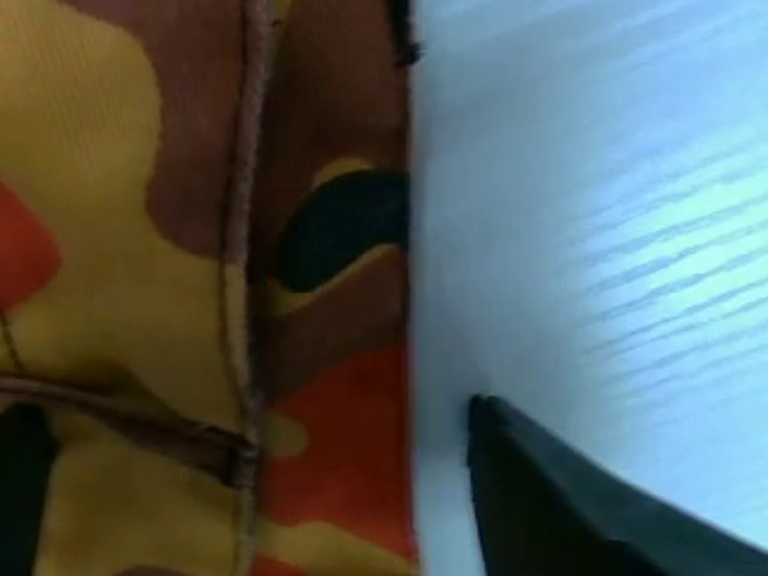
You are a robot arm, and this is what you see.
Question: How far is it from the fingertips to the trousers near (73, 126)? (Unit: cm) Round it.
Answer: 6 cm

